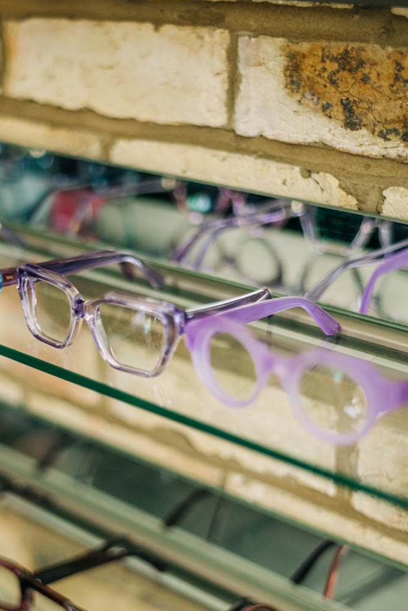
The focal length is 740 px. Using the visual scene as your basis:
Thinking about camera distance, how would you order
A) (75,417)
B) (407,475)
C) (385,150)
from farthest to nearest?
(75,417) > (385,150) > (407,475)

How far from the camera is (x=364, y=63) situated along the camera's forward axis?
0.58 m

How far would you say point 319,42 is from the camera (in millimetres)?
594

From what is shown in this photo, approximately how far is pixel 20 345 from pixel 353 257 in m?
0.32

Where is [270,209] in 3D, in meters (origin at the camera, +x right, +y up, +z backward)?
(0.08, 0.11, -0.84)

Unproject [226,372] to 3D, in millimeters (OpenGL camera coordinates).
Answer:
(17, -53, -579)

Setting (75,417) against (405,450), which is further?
(75,417)

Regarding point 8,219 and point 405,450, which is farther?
point 8,219

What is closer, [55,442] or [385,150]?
[385,150]

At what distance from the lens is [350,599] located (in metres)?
0.71

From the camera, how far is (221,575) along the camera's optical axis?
790 mm

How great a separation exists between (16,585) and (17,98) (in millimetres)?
550

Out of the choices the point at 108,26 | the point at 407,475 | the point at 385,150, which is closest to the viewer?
the point at 407,475

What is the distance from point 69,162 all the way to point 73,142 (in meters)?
0.24

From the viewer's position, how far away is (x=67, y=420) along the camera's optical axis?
3.10 feet

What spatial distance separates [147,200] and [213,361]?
40 cm

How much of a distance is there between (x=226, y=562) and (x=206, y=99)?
0.47m

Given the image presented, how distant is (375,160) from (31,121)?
39 centimetres

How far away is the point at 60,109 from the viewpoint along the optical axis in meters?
0.77

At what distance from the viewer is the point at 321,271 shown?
0.74 meters

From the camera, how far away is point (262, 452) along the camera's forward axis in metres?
0.53

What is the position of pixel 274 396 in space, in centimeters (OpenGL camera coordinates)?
(5, -7, -56)

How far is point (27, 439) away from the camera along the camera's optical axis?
0.99m
